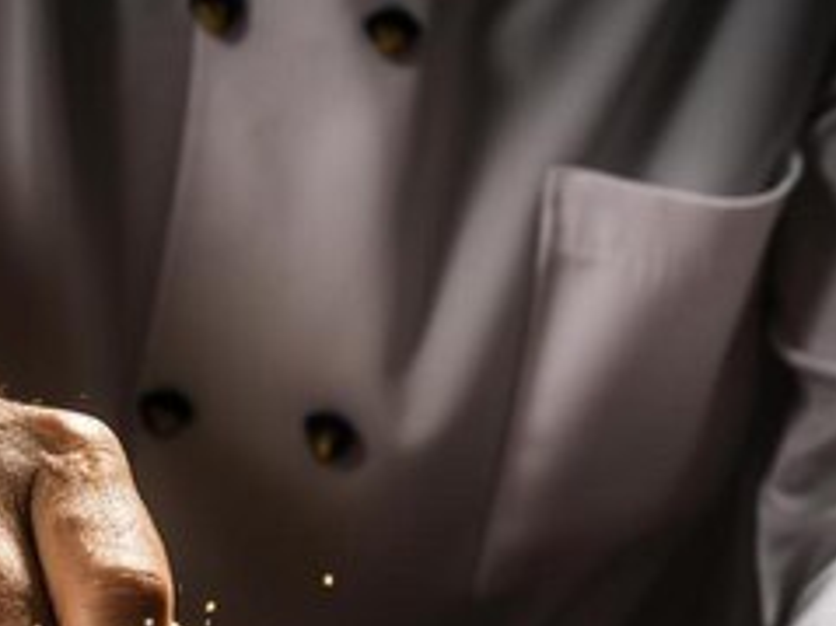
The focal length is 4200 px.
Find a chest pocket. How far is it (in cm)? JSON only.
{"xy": [627, 368], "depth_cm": 152.0}
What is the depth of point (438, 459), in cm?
151.5
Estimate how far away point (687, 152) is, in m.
1.531
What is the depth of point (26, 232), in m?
1.511
